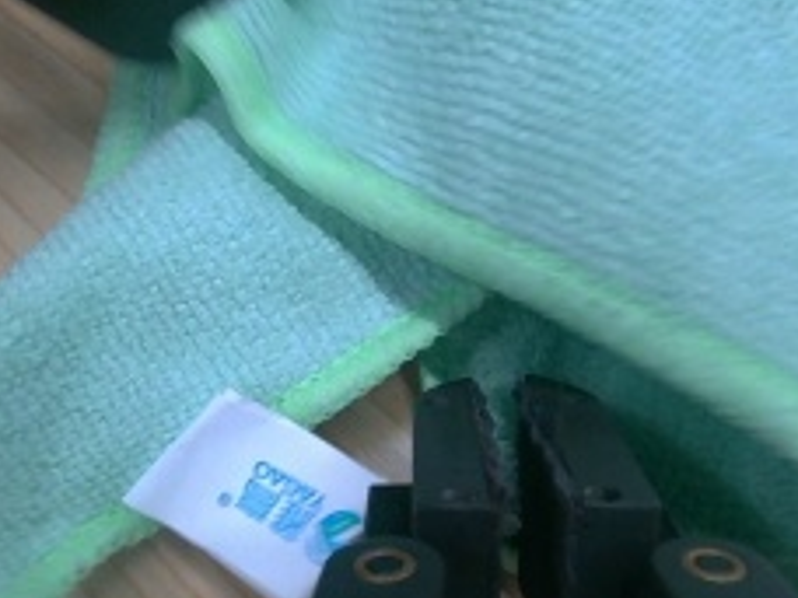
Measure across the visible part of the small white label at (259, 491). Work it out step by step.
Actual span ≈ 1.7 cm
Edges: (215, 556), (300, 432)
Span in pixels = √((300 - 215)² + (556 - 432)²) = 150 px
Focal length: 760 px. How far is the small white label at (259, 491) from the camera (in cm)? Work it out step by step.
Depth = focal length · actual span / span in pixels = 760 · 1.7 / 150 = 8.6 cm
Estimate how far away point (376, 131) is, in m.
0.089
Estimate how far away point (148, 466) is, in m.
0.089
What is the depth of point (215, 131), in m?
0.097
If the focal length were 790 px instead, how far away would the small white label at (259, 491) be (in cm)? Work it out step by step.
Depth = focal length · actual span / span in pixels = 790 · 1.7 / 150 = 9.0 cm
